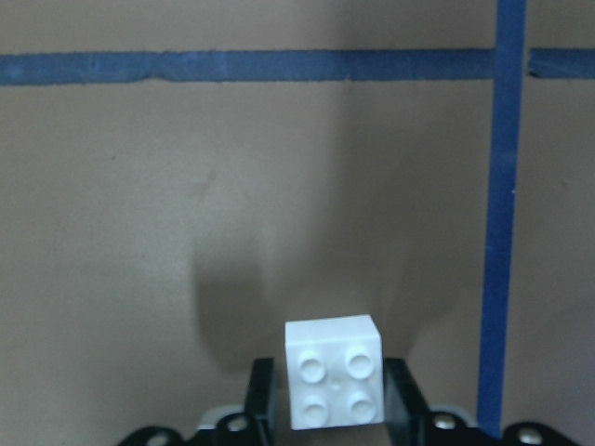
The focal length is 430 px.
Operator: Judge whether the point at (43, 229) lies more than 0.09 metres away from the camera. True or false?
Robot: True.
Operator: How far back from the lens is the point at (458, 370) (metres)?
Robot: 0.166
Operator: How far off is the point at (236, 304) from whoever took this picture (metres)?
Robot: 0.159
Operator: The point at (236, 304) to the point at (517, 78), how far (metres)?
Robot: 0.127
Operator: In this image, is the point at (98, 268) over 0.4 metres away from the camera? True or false?
Robot: False.
